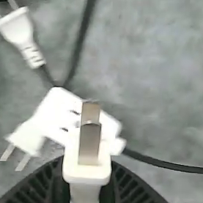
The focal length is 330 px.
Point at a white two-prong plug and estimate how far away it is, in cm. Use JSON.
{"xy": [83, 157], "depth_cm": 12.0}
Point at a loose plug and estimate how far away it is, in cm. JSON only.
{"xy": [21, 37], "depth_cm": 21.6}
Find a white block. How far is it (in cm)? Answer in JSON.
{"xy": [62, 120], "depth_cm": 19.8}
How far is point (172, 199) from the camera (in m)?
0.232
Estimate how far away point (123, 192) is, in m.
0.112
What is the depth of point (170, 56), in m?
0.229
